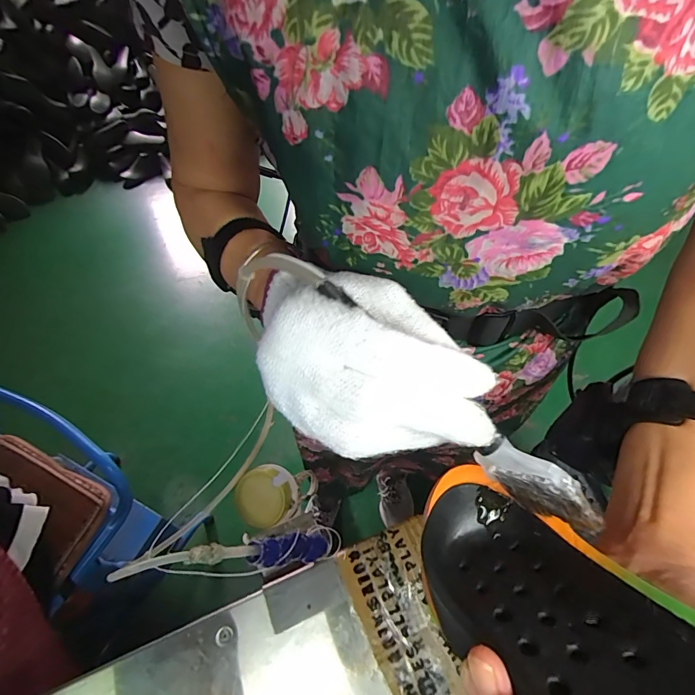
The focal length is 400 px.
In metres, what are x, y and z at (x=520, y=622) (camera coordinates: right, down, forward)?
(0.073, 0.116, 0.172)

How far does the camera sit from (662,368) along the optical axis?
10.72 inches

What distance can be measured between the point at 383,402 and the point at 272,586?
15.18 inches

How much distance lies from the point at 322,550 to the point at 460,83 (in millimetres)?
459

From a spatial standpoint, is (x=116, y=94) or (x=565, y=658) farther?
(x=116, y=94)

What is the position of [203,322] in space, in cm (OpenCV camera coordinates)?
(-58.4, -10.0, 159.8)

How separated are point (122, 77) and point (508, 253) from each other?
2.340 m

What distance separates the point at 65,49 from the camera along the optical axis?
170.8 centimetres

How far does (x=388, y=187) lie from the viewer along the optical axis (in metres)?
0.184

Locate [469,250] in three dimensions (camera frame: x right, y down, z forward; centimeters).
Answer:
(6.1, -4.9, 20.4)

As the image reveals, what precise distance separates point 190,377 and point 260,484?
1.041 m

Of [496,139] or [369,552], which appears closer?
[496,139]

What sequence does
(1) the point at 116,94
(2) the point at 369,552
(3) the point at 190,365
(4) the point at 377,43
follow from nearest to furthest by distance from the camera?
(4) the point at 377,43 < (2) the point at 369,552 < (3) the point at 190,365 < (1) the point at 116,94

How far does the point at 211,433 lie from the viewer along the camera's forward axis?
1.309m

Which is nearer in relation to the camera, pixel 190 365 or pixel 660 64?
pixel 660 64

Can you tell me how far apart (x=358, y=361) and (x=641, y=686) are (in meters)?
0.148

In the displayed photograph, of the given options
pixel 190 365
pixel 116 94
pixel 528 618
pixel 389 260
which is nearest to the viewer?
pixel 528 618

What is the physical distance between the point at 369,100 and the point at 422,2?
0.035 meters

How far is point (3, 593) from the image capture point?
0.519 m

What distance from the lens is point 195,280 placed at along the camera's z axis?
5.455 feet

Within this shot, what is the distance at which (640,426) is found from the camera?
0.831 feet

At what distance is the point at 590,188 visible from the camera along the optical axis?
167 millimetres

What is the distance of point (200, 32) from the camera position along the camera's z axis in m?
0.173
